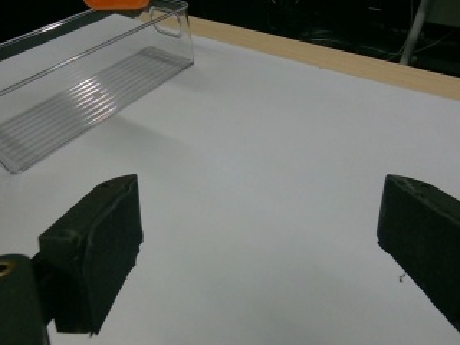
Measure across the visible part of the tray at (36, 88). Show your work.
Actual span ≈ 12.3 cm
Edges: (49, 26), (89, 129)
Span in pixels = √((89 - 49)² + (129 - 26)²) = 110 px
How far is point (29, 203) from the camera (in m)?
0.260
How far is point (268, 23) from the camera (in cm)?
158.2
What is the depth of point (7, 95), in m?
0.255
